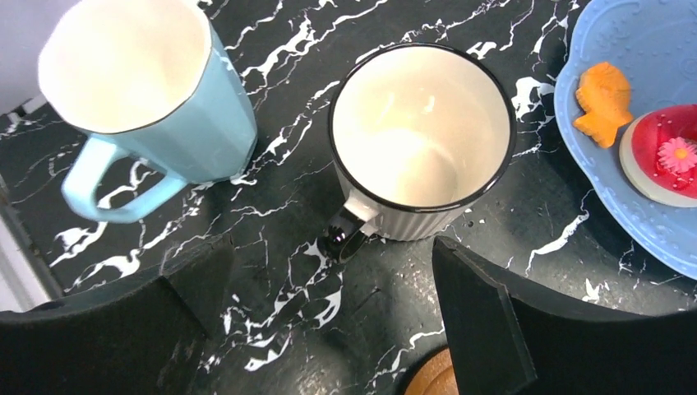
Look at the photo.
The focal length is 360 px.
### Is it left or right that the orange cookie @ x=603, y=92 needs to move in order to be horizontally centred in the image?
(A) right
(B) left
(B) left

### gripper stays still: does the silvery-beige cup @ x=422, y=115 need to go right to line up with it?
(A) Yes
(B) No
(B) No

